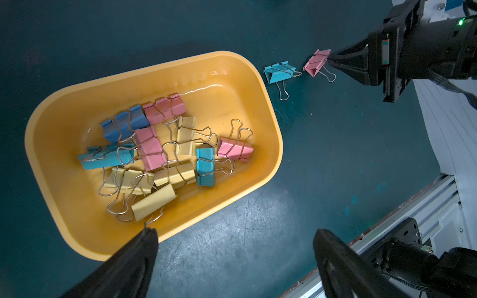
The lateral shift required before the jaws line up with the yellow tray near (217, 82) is 2.8 centimeters left.
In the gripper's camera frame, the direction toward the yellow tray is up.
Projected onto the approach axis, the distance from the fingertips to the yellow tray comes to 20.5 centimeters.
